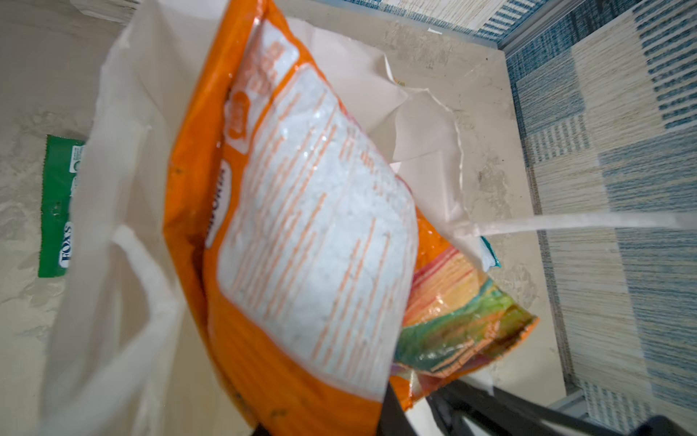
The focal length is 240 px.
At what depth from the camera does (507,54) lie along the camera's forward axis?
0.594 metres

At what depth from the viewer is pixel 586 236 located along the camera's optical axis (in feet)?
1.583

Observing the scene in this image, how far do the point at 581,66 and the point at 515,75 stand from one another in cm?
13.4

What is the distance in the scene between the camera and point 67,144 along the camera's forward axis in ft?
0.873

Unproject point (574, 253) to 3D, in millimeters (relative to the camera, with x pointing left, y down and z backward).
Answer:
(-500, 81, -505)

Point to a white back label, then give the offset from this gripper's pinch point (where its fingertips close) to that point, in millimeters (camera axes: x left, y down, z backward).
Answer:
(301, 226), offset (7, -48, 40)

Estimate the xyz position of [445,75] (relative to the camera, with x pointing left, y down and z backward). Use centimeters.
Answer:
(-22.9, -26.3, -50.2)

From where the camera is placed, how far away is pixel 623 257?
439 mm

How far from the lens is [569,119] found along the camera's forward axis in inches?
19.94

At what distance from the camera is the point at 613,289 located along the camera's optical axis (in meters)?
0.453

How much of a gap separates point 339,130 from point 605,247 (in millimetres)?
653

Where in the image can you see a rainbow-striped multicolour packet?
(452,324)

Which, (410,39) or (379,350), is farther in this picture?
(410,39)

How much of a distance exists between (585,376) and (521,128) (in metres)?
0.517

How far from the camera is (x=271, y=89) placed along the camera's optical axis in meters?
0.056

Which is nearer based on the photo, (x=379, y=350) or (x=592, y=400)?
(x=379, y=350)

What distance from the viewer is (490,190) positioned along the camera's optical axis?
19.53 inches

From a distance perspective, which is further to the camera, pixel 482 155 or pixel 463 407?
pixel 482 155

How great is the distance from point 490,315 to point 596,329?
0.623 metres
